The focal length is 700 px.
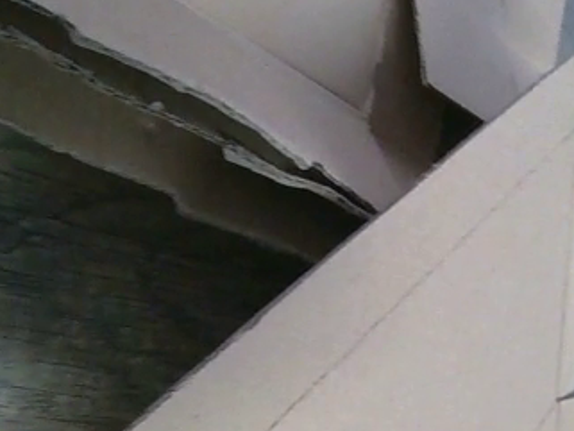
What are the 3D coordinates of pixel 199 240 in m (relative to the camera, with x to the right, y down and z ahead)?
(-0.025, 0.007, 0.196)

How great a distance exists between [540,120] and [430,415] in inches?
3.59

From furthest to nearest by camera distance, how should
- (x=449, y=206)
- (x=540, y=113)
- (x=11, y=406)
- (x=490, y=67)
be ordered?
(x=490, y=67)
(x=540, y=113)
(x=449, y=206)
(x=11, y=406)

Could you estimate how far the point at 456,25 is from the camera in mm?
261

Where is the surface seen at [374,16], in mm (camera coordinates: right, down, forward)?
(27, -62, 232)

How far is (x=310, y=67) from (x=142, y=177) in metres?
0.079

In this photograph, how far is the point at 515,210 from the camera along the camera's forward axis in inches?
8.38

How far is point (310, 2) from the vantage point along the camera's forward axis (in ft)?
0.703

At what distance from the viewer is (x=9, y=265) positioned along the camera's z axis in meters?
0.160

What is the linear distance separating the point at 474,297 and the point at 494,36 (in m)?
0.123

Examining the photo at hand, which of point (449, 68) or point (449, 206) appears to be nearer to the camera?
point (449, 206)

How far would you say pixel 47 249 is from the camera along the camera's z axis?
6.53 inches

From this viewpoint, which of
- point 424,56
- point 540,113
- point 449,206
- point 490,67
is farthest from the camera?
point 490,67

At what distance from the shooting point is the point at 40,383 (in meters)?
0.162

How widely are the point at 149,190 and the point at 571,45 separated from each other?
0.246 m

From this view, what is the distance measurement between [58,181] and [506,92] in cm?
17.9

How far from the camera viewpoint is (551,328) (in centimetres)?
26.2

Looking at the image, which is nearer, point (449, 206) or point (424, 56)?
point (449, 206)

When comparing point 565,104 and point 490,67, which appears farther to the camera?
point 490,67

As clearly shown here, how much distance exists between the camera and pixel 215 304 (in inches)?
7.81

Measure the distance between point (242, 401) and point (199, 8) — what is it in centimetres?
10.4

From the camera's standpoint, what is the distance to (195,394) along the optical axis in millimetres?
124

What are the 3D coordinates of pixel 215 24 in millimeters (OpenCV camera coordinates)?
(-19, -49, 187)
